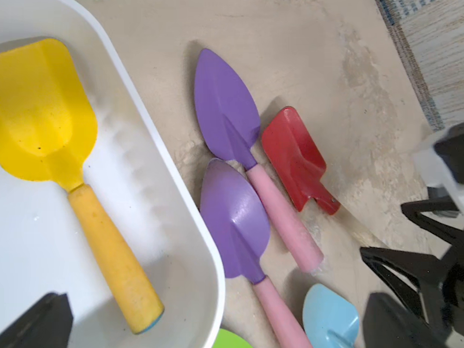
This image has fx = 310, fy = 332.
1. Right or left? Which way must the yellow shovel at [28, 111] be moved for it to appear horizontally centred in the photo?
Right
2. Suppose the gripper extends 7 centimetres forward. Do the fingertips end up short of the point level with the yellow shovel at [28, 111]? Write 1 for yes and 0 for no.
1
